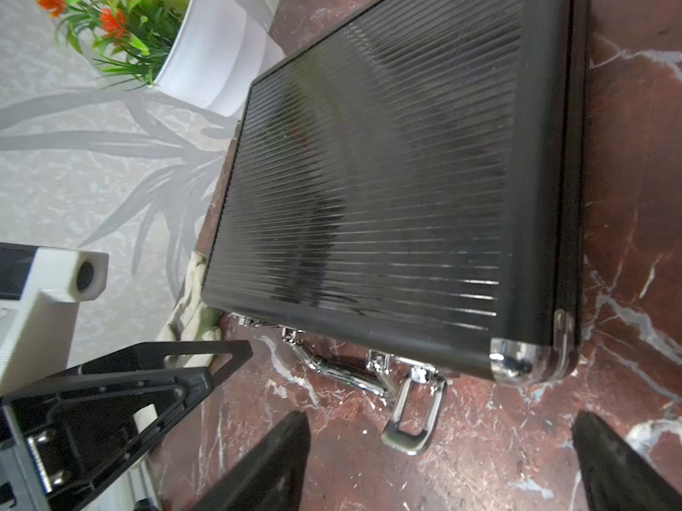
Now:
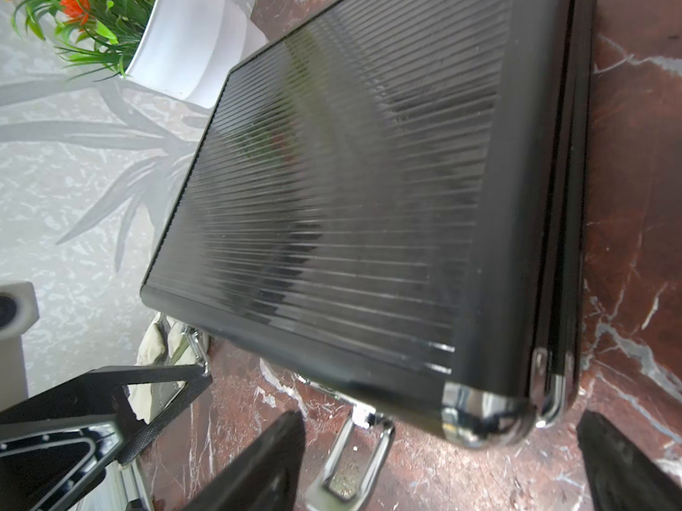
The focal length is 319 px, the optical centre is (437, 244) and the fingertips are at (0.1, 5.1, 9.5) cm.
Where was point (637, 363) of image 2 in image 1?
[636, 330]
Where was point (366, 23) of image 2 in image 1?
[387, 33]
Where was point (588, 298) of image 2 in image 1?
[589, 273]
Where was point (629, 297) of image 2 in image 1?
[627, 269]
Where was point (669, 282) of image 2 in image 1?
[664, 253]
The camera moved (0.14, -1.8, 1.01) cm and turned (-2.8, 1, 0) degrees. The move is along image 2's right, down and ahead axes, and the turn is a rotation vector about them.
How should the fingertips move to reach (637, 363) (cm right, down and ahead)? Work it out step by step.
Same point in image 1: (636, 330)
Lens distortion: small
Without the rotation = (636, 330) rotated by (2.8, -1, 0) degrees = (626, 313)
Shift in y = 313 - 363 = -50 px
Pixels from centre = 313 - 244 = 69 px
Depth = (focal length * move down - pixels from centre * move ahead) / shift = (319 * (-1.8) - 69 * 1.01) / (-50) = (-574.2 - 69.69) / (-50) = -643.89 / (-50) = 12.9 cm
Right of the camera ≈ 8.1 cm
Down from the camera ≈ 4.5 cm
Offset = (right, down, depth) - fingertips = (8.1, 4.5, 12.9) - (0.1, 5.1, 9.5) = (8.0, -0.6, 3.4) cm
Between the fingers? no
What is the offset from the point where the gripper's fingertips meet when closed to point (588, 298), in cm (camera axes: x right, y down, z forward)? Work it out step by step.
Same point in image 1: (589, 273)
Lens distortion: small
Without the rotation = (589, 273) rotated by (2.8, -1, 0) degrees = (582, 257)
Shift in y = 257 - 298 = -41 px
Pixels from centre = 257 - 244 = 13 px
Depth = (focal length * move down - pixels from centre * move ahead) / shift = (319 * (-1.8) - 13 * 1.01) / (-41) = (-574.2 - 13.13) / (-41) = -587.33 / (-41) = 14.3 cm
Right of the camera = (x - centre x) * depth / focal length = (588 - 437) * 14.3 / 319 = 6.8 cm
Down from the camera = (y - centre y) * depth / focal length = (298 - 244) * 14.3 / 319 = 2.4 cm
Offset = (right, down, depth) - fingertips = (6.8, 2.4, 14.3) - (0.1, 5.1, 9.5) = (6.7, -2.7, 4.8) cm
Between the fingers? no
